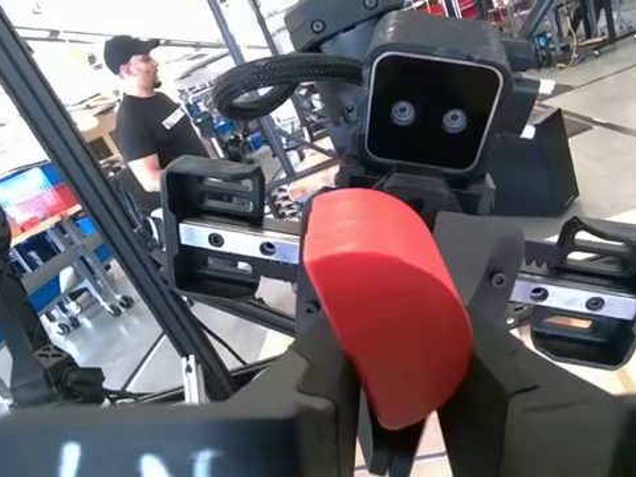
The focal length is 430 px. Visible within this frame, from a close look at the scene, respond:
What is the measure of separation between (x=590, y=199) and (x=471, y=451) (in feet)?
9.171

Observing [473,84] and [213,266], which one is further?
[213,266]

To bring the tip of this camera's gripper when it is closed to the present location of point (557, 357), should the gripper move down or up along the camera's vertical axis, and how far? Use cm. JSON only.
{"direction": "down", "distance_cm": 2.9}

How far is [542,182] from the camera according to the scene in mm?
2254

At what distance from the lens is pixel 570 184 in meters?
2.350

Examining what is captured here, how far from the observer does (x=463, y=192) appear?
165 millimetres

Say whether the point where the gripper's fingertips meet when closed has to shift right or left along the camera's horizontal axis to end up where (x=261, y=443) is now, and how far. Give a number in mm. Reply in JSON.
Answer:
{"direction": "left", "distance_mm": 25}

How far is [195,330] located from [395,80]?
1.697 ft

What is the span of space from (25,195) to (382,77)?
402.2 cm

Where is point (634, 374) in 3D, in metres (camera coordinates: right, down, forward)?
(0.315, 0.136, 0.399)

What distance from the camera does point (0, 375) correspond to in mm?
2928

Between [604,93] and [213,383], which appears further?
[604,93]

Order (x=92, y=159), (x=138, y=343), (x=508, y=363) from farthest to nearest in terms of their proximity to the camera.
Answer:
(x=138, y=343), (x=92, y=159), (x=508, y=363)

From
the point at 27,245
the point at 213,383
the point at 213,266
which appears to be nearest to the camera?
the point at 213,266

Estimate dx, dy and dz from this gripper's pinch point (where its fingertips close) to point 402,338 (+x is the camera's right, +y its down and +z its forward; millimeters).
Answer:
(-5, 0, -33)

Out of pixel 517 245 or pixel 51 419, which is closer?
pixel 51 419

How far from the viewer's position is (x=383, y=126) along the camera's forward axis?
163 mm

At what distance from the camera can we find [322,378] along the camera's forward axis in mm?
63

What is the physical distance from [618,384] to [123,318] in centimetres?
387.6

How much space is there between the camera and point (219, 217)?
18.0cm

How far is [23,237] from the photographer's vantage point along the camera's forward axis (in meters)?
3.327

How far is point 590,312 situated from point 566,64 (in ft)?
20.754

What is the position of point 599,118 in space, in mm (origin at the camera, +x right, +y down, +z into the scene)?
(2444, -1042, 3493)

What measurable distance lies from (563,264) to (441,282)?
0.386 ft

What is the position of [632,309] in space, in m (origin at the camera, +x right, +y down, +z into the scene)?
(0.122, 0.027, 0.155)

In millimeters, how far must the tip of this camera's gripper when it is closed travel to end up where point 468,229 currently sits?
48

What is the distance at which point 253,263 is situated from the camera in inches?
7.01
